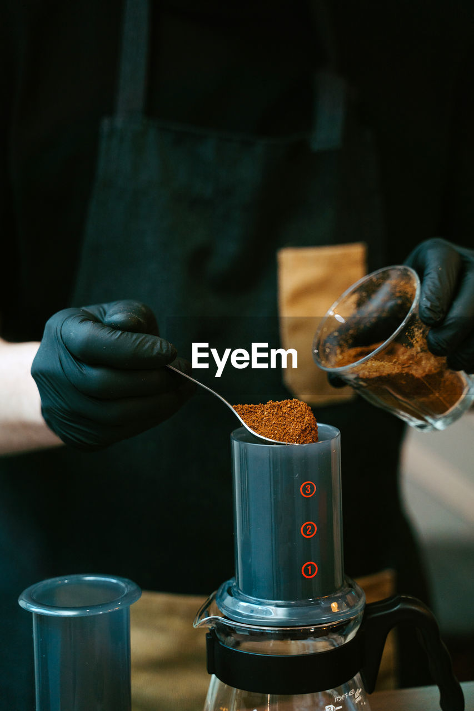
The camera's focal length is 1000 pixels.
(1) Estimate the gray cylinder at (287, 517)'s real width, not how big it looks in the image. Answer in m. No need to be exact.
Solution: 0.06
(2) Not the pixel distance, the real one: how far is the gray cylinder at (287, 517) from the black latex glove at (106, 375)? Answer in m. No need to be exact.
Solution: 0.15
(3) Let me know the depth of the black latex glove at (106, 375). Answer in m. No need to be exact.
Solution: 0.64
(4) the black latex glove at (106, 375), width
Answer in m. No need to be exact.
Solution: 0.10
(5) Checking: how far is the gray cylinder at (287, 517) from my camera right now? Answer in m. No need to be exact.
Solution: 0.58
